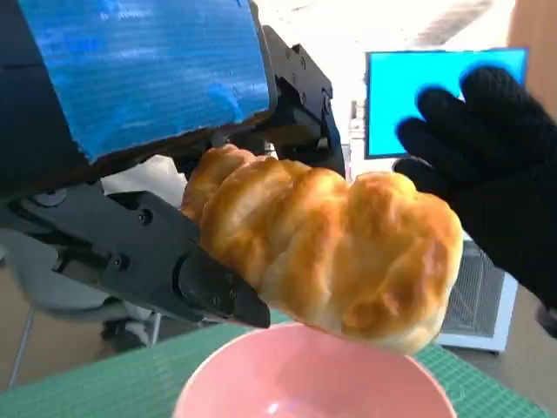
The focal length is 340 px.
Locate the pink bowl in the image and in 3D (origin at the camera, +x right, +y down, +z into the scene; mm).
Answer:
[314, 378], at (35, 156, 317)

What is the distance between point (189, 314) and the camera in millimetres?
91

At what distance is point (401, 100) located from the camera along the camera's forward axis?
100.6 cm

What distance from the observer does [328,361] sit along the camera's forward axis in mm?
317

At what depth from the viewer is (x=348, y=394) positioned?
0.987 ft

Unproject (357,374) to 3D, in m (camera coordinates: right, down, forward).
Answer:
(0.071, 0.146, 0.304)

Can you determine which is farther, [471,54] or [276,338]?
[471,54]

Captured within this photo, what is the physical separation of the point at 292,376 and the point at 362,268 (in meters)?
0.25

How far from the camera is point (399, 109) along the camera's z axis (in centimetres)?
101.4

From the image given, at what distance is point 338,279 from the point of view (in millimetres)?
107

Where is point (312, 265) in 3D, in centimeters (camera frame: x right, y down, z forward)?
(1.1, 1.7, 10.5)

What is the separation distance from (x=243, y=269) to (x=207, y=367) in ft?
0.68

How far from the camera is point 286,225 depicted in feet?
0.36

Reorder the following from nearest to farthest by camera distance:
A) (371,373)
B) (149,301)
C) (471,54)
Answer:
(149,301), (371,373), (471,54)

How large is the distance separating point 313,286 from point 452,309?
1.25 metres

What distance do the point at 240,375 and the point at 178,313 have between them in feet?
0.80

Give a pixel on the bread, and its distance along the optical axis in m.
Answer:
(336,249), 0.107 m

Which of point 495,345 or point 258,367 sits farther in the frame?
point 495,345

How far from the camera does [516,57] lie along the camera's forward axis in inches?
38.59
